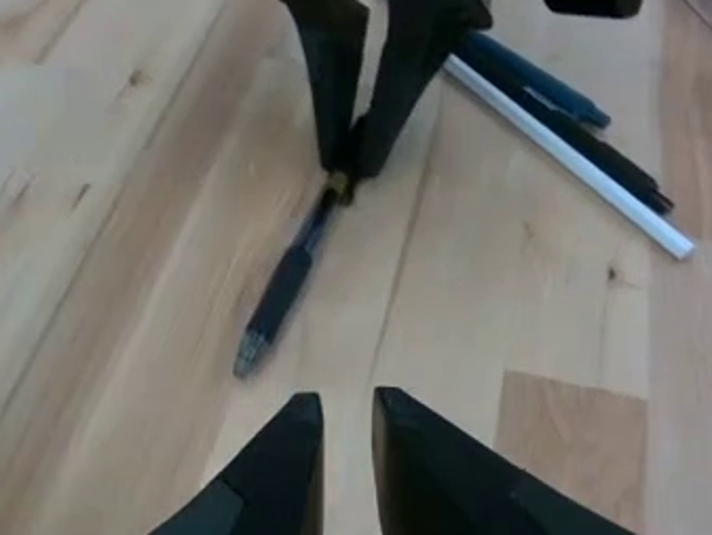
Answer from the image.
Forward gap along the gripper's axis between gripper tips and the long black pen near 298,259? Tell me briefly. Something like 15.5 centimeters.
Would the tool's pointing direction hit within 4.2 centimeters of the long black pen near 298,259? Answer yes or no. yes
